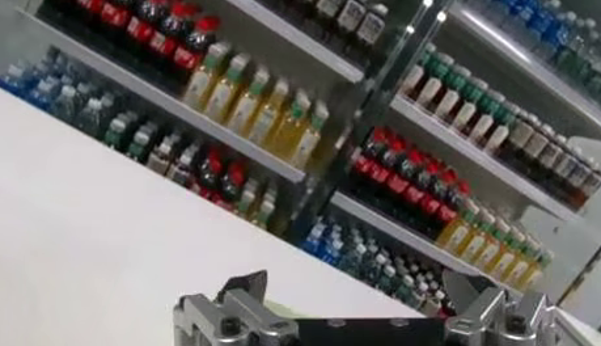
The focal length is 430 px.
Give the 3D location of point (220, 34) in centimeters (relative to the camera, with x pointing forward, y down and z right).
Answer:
(149.7, -47.4, -27.1)

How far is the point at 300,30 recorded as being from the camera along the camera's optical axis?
1.274m

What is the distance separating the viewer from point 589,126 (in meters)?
1.508

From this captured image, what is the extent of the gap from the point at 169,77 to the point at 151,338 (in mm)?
1039

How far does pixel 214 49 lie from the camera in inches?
49.40

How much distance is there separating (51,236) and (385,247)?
137.4 cm

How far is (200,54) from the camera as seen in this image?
126.3 cm

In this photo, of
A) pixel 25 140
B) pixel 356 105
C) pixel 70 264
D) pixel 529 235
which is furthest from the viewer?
pixel 529 235

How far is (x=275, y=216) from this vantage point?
140.1 cm

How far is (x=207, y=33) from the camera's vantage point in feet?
4.141

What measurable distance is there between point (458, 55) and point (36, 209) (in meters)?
1.374

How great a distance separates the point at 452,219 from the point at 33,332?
4.363ft

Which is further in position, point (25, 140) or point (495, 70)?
point (495, 70)

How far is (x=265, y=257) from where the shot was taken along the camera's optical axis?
0.575 meters

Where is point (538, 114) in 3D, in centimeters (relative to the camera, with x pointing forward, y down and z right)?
(163.7, -23.2, 95.1)

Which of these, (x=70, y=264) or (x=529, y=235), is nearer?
(x=70, y=264)

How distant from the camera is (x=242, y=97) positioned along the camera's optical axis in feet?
4.241

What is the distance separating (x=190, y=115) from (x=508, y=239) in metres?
1.149

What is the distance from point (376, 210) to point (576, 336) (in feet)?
2.375

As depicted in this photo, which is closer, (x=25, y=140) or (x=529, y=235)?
(x=25, y=140)

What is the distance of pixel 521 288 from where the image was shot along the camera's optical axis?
1.517 m

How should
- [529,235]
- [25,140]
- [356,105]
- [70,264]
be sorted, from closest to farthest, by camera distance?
[70,264] → [25,140] → [356,105] → [529,235]

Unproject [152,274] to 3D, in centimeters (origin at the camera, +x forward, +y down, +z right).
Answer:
(43.8, 10.0, -14.5)
